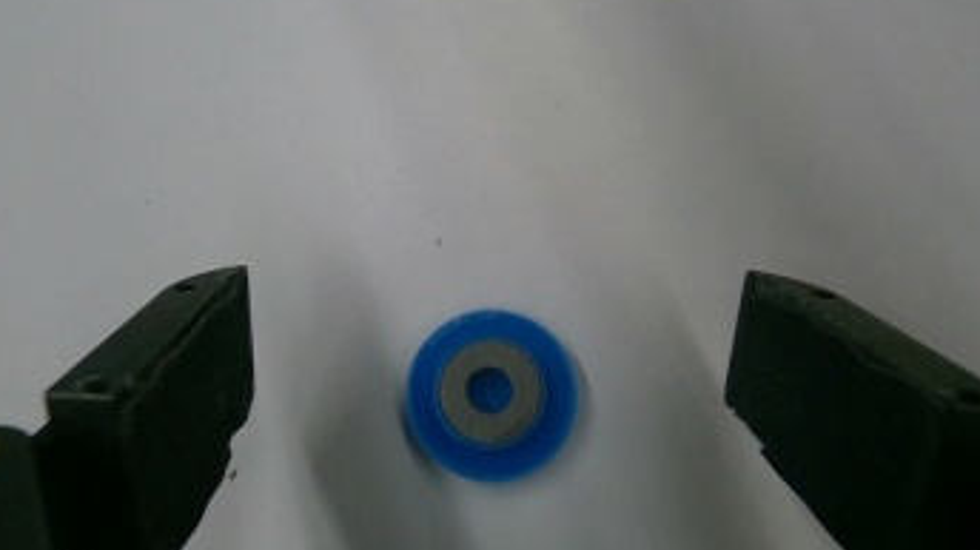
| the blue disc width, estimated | 0.03 metres. |
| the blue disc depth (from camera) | 0.11 metres. |
